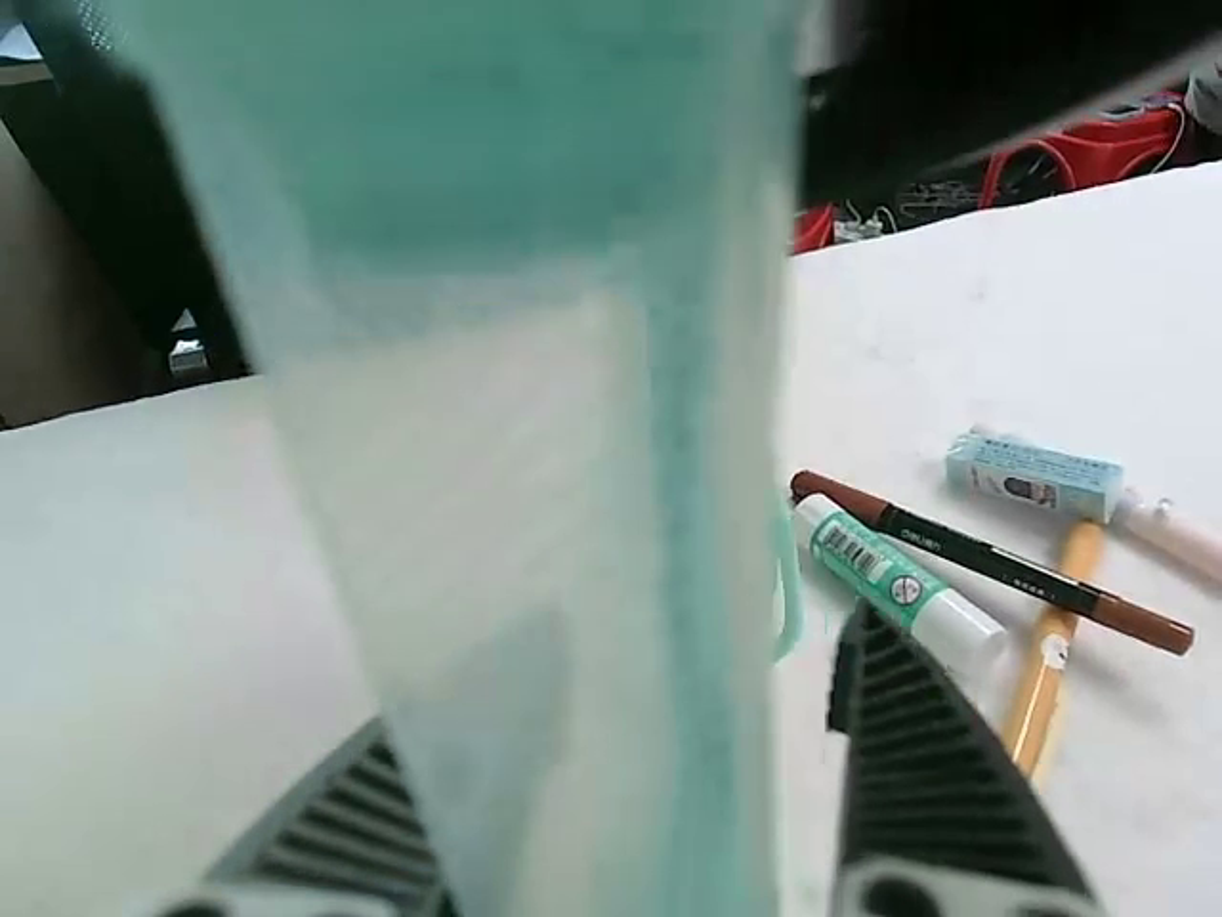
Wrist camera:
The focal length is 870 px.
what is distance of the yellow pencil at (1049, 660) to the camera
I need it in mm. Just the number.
244
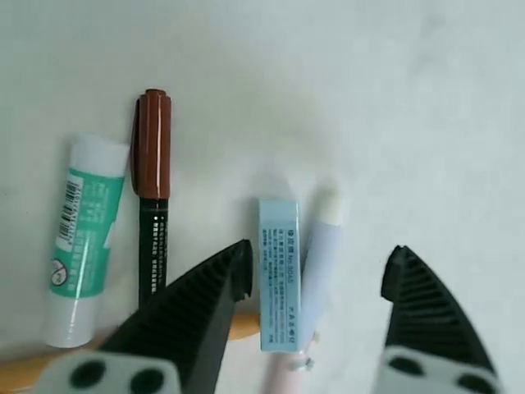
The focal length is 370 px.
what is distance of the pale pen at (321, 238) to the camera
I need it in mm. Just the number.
174
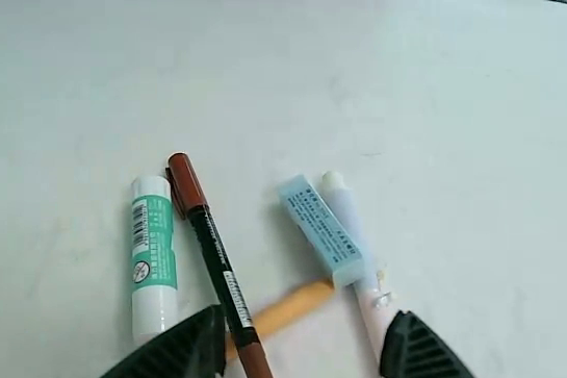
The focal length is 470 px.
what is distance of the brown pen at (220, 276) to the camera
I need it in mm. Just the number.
193
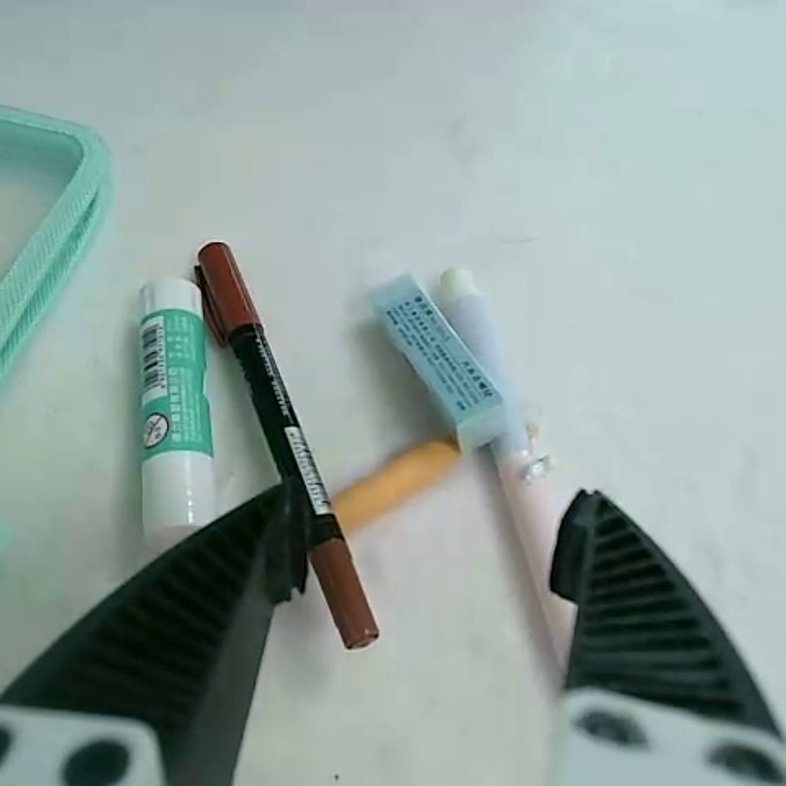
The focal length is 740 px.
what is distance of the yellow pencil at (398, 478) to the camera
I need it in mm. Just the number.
195
